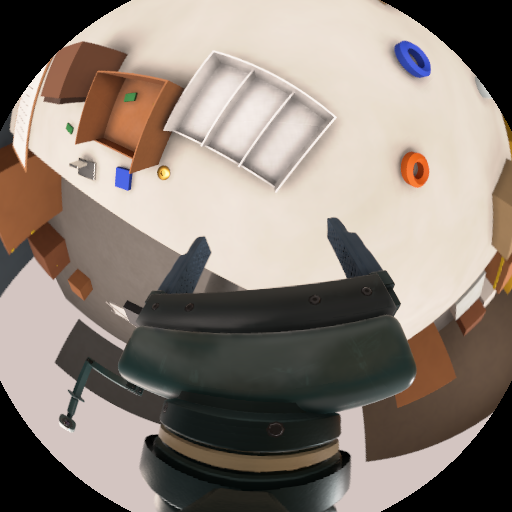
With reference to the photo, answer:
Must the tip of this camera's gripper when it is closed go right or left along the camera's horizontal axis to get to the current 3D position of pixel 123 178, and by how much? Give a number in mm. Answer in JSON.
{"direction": "left", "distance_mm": 310}

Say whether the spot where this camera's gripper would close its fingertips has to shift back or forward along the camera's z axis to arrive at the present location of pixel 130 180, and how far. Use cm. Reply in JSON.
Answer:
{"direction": "forward", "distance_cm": 13.8}

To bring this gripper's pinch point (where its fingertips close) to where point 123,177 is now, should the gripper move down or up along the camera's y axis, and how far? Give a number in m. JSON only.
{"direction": "up", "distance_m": 0.160}

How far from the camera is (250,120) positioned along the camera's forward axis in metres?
0.227

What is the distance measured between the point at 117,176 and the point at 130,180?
0.136ft

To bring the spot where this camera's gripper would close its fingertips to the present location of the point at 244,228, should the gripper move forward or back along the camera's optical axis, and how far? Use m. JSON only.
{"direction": "forward", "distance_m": 0.205}

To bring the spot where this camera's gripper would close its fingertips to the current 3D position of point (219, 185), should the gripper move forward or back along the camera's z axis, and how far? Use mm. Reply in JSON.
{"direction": "forward", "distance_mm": 153}

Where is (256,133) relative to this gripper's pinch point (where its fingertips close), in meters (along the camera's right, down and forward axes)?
(-0.008, -0.190, 0.089)

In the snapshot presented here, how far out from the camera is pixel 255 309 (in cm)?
6.0

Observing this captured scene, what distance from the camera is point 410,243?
333mm

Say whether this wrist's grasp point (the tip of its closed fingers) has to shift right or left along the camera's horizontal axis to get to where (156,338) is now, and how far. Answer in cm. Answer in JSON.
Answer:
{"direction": "left", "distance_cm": 4.8}

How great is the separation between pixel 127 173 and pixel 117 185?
0.049 metres

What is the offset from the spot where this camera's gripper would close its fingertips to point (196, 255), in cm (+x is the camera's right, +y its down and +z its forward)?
(-5.8, 1.8, -1.5)

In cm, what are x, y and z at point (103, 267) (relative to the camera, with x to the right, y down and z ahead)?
(-204.7, 15.4, 165.7)

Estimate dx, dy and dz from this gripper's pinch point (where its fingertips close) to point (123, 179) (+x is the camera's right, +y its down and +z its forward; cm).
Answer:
(-31.0, -15.6, 13.0)

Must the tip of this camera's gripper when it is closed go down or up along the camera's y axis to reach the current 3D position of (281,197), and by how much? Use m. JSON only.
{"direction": "up", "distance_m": 0.093}

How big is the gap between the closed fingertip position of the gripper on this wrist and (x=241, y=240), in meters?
0.227

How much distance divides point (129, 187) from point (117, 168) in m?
0.059

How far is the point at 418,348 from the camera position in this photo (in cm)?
156.7

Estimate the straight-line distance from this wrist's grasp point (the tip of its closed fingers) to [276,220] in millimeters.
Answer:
199
